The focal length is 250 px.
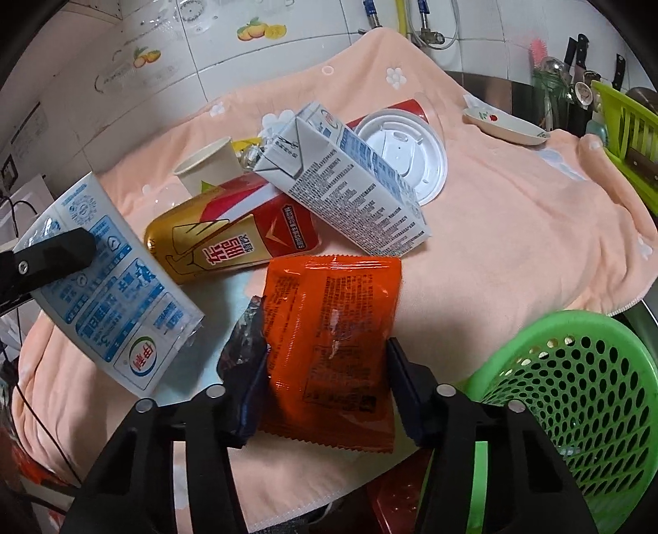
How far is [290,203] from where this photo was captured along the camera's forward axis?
5.95 inches

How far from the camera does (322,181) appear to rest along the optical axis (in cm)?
12.7

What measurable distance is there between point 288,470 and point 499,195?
11.67 inches

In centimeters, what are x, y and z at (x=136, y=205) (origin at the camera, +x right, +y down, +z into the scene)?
(-41.6, -16.2, 41.8)

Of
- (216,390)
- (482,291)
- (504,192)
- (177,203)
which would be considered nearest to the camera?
(216,390)

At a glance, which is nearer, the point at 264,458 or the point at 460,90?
the point at 264,458

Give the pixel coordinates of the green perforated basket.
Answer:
(576, 390)

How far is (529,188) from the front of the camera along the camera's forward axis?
0.634ft

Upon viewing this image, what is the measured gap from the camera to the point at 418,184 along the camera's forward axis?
0.214 meters

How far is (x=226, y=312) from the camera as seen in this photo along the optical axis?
0.172 meters

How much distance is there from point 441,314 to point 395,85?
0.448 m

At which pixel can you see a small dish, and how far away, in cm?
(506,123), 35.3 cm

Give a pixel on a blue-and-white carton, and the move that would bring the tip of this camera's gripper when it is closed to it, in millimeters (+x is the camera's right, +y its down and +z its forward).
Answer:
[350, 185], offset (11, -87, -2)

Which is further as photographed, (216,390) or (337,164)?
(337,164)

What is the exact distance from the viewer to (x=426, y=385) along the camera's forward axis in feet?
0.263

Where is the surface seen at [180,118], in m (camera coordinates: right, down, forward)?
(-0.308, -0.338, 0.381)

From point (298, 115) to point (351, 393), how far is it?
130 mm

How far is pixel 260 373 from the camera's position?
0.287 feet

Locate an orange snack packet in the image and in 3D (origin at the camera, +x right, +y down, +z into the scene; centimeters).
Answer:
(333, 325), at (0.3, 2.1, 11.5)

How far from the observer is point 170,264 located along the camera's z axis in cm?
16.9

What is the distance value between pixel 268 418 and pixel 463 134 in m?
0.435
